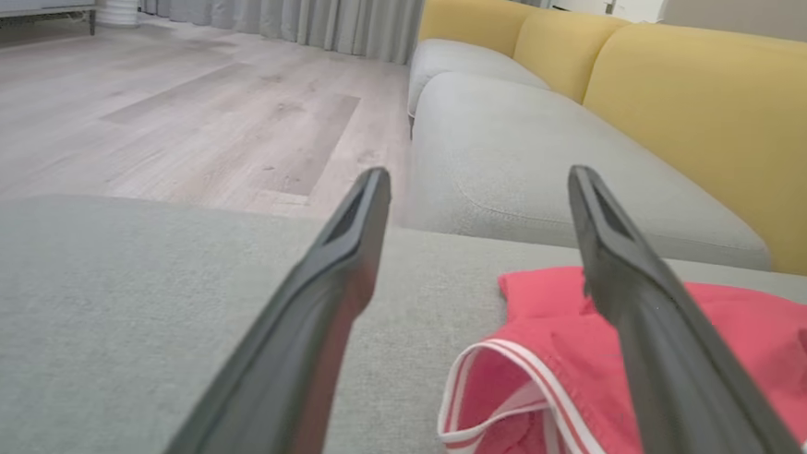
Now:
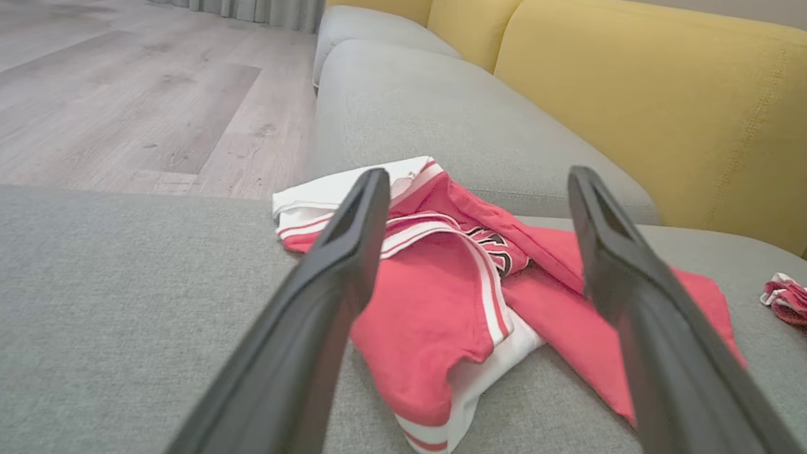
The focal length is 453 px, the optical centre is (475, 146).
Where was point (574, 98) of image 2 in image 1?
[672, 132]
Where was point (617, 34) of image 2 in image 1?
[720, 67]
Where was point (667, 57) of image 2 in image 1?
[778, 92]
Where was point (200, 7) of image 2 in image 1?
[307, 42]
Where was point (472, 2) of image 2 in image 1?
[559, 34]
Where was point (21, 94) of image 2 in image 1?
[162, 119]
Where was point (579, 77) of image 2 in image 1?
[678, 111]
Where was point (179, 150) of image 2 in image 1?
[292, 173]
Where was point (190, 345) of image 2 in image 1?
[357, 360]
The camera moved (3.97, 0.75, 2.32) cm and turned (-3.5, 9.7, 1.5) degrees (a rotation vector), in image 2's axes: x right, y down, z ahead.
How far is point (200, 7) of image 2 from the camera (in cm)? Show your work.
In image 1: (307, 42)
Lens distortion: small
With the camera's turn undone = (307, 42) rotated by (3.5, -9.7, -1.5) degrees = (206, 8)
Disparity in x = 206 - 200 = 6 px, too small to triangulate
Depth ≈ 313.4 cm
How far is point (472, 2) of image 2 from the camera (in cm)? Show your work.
In image 1: (559, 34)
Lens distortion: small
With the camera's turn undone = (559, 34) rotated by (3.5, -9.7, -1.5) degrees = (479, 5)
Disparity in x = 479 - 472 = 7 px, too small to triangulate
Depth ≈ 202.7 cm
